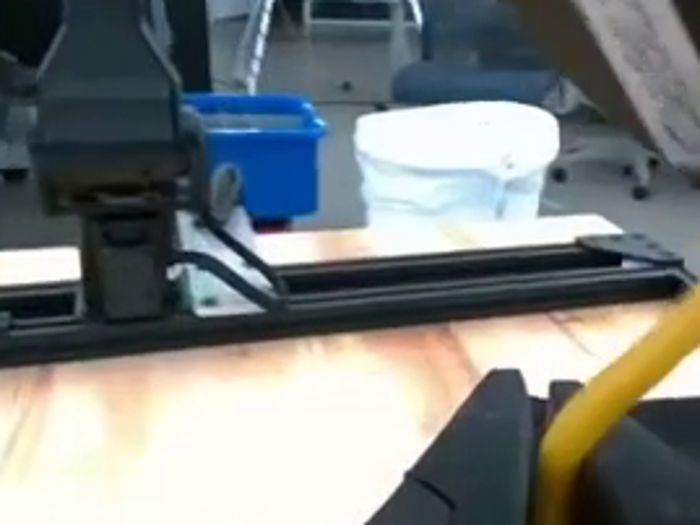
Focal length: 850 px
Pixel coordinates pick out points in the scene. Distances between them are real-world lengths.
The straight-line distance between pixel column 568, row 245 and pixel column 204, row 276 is 10.6in.
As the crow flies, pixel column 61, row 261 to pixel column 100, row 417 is 7.9in.
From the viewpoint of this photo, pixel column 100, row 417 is 17.6in away.
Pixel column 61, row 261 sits 24.2in from the camera.
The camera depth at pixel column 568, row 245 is 24.6in.
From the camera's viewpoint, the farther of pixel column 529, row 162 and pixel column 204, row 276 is pixel column 529, row 162.
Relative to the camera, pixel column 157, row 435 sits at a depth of 16.9in.
